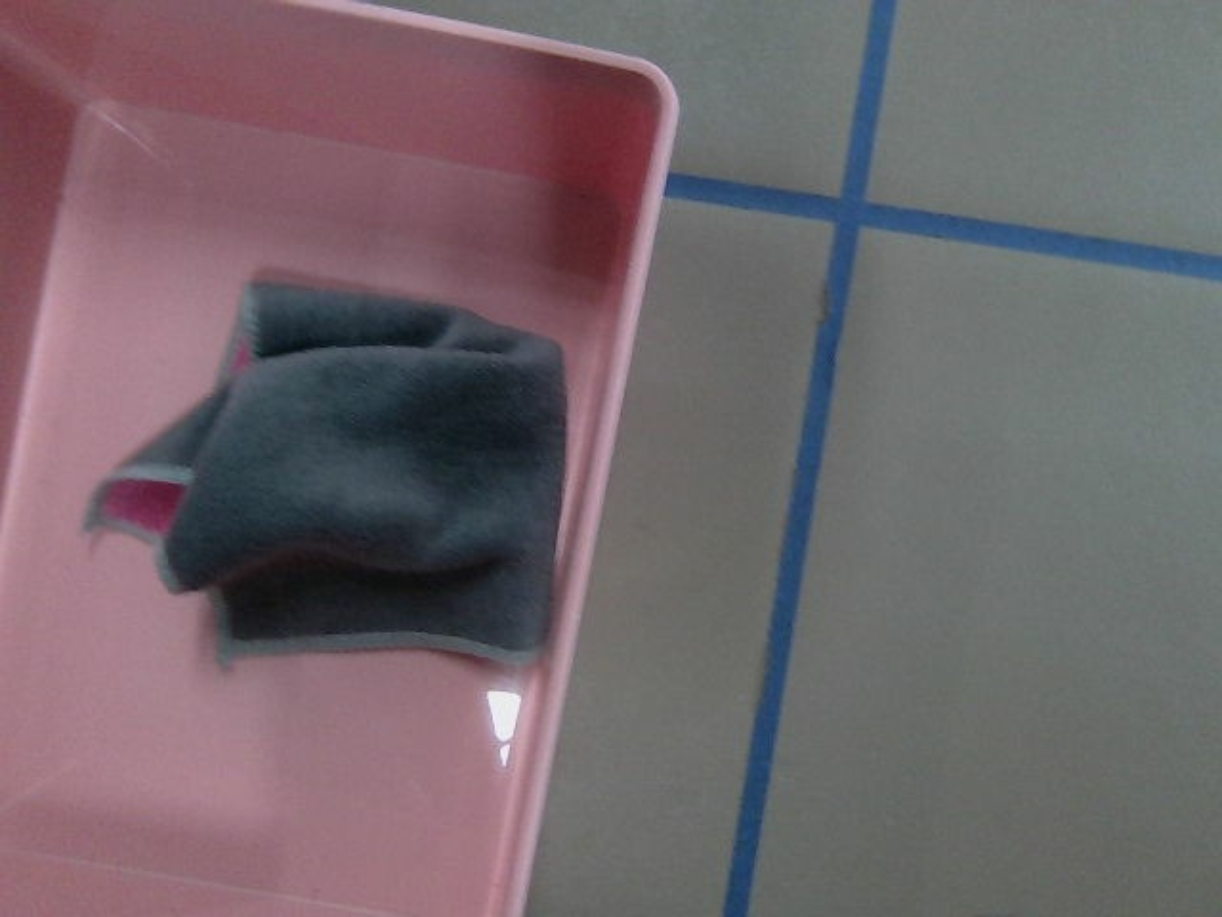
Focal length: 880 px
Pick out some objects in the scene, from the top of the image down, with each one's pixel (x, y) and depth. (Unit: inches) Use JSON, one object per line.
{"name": "pink plastic bin", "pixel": [159, 157], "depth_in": 13.9}
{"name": "gray cloth", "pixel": [367, 470], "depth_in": 12.7}

